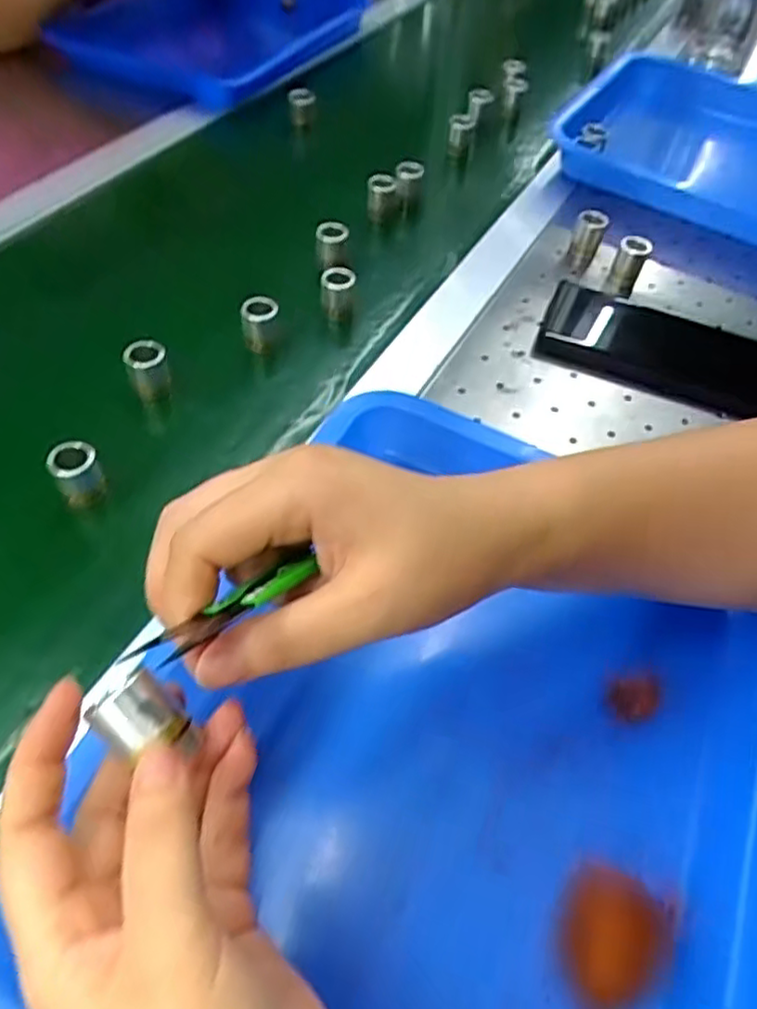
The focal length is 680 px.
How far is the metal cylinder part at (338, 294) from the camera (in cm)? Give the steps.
Edge pixels: (338, 266), (338, 322)
Actual size ~ 4.0 cm
Size in pixels = 322 - 266 = 56 px
Distance = focal length * actual size / size in pixels = 680 * 4.0 / 56 = 48.6 cm
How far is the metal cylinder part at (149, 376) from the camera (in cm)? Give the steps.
Edge pixels: (146, 339), (146, 404)
Actual size ~ 4.1 cm
Size in pixels = 404 - 339 = 65 px
Distance = focal length * actual size / size in pixels = 680 * 4.1 / 65 = 42.9 cm
